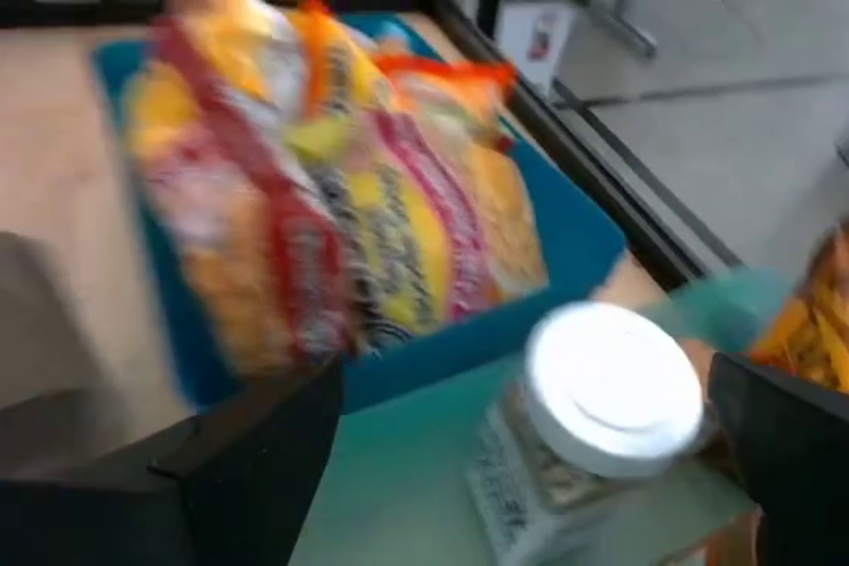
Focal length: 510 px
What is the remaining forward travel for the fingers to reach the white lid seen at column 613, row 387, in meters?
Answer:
0.013 m ahead.
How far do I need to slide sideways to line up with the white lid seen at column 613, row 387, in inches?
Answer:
It comes to 0.9 in right.
